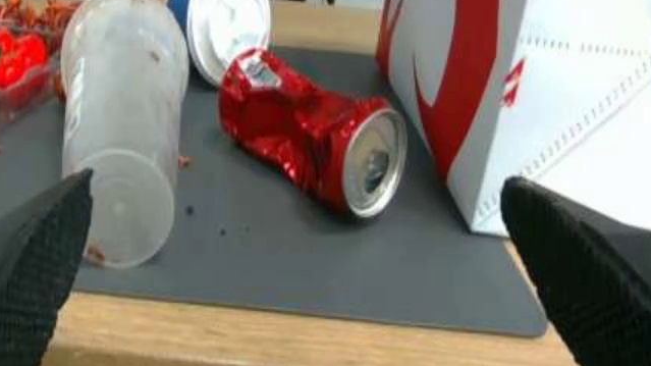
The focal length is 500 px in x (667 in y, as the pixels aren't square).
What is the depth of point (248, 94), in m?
0.361
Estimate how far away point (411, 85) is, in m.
0.437
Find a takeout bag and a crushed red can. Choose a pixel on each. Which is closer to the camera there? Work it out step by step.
Takeout bag: pixel (578, 1), depth: about 26.9 cm
Crushed red can: pixel (313, 134), depth: about 31.8 cm
Comparison: 26.9 < 31.8
Answer: takeout bag
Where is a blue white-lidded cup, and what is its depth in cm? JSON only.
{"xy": [226, 15], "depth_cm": 47.5}
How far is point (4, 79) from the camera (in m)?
0.412
